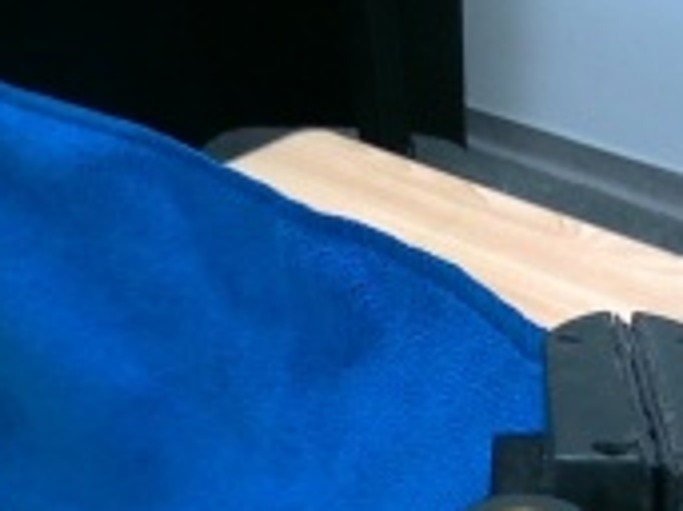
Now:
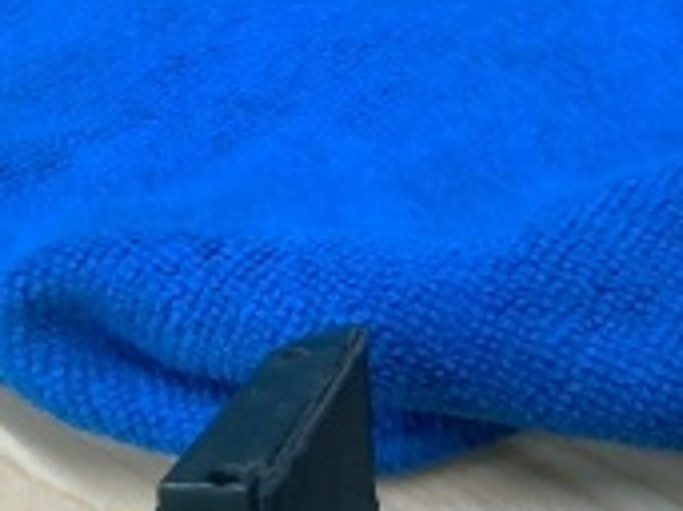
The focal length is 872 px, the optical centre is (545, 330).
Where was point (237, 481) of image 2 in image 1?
on the gripper
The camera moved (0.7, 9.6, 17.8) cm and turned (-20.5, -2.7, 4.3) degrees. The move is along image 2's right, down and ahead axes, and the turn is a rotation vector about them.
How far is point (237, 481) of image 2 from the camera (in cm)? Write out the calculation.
Match in image 1: it moves with the camera, so can't triangulate
Depth ~ 6.8 cm
